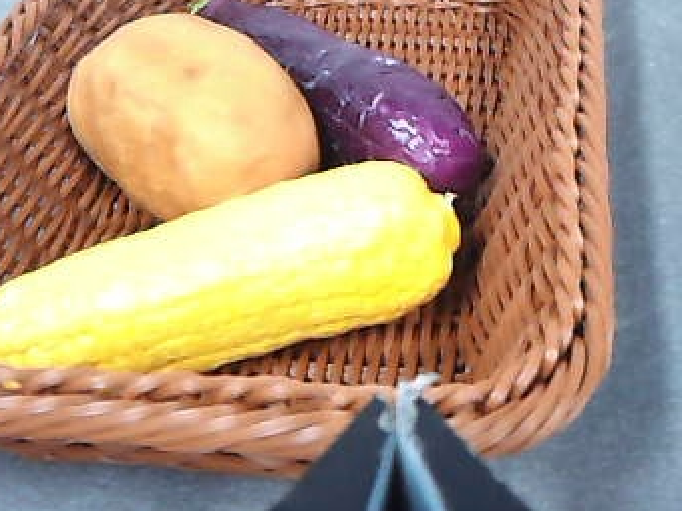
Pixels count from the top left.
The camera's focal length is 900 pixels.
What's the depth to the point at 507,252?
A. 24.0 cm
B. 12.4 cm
A

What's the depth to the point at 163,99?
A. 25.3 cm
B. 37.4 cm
A

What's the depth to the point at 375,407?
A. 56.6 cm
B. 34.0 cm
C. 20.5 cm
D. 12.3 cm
D

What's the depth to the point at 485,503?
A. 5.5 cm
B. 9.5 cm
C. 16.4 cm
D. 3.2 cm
B

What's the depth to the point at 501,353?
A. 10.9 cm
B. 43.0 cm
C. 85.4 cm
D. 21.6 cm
D

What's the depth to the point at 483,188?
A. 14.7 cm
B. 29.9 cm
B

